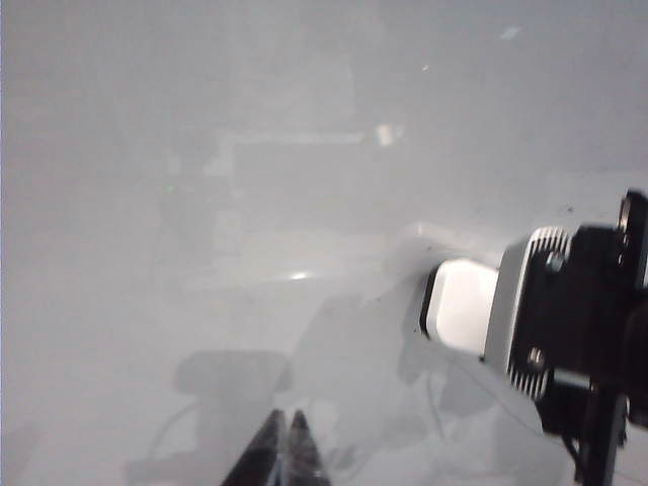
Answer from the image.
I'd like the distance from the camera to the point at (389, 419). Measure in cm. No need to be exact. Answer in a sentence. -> Seen from the camera, the point at (389, 419) lies at a depth of 40 cm.
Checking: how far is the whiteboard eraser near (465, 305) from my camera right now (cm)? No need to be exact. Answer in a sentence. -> The z-distance from the camera to the whiteboard eraser near (465, 305) is 38 cm.
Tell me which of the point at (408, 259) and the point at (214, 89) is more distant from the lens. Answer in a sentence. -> Of the point at (408, 259) and the point at (214, 89), the camera is farther from the point at (408, 259).
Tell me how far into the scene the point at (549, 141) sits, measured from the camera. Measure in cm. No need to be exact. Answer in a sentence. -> From where the picture was taken, the point at (549, 141) is about 34 cm away.
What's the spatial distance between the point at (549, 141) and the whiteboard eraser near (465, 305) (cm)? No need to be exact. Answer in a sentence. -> Between the point at (549, 141) and the whiteboard eraser near (465, 305), the distance is 14 cm.
